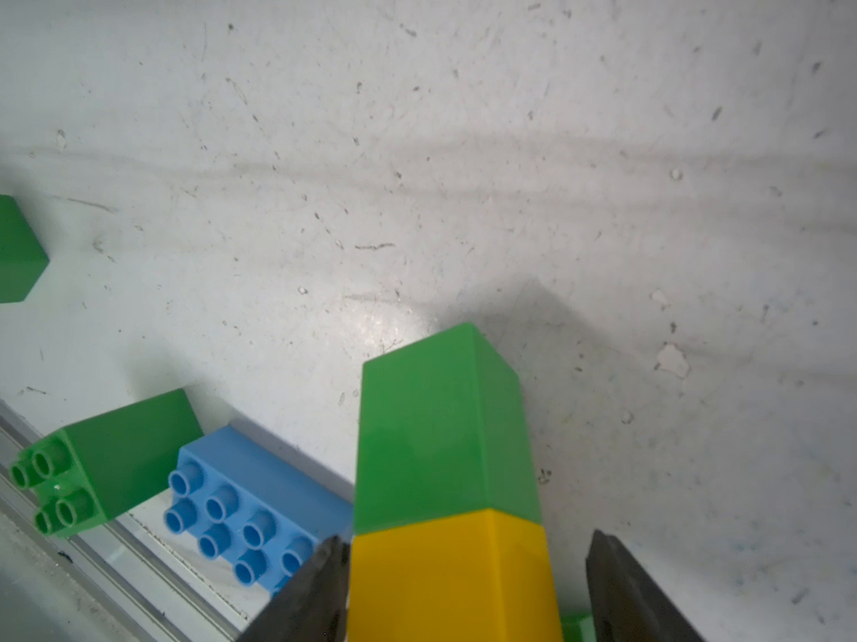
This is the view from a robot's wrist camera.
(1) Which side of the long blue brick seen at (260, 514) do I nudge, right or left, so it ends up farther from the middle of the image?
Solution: right
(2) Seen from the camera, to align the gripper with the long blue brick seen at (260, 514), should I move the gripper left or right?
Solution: left
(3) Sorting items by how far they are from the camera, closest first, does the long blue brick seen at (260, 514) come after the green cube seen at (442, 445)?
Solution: yes
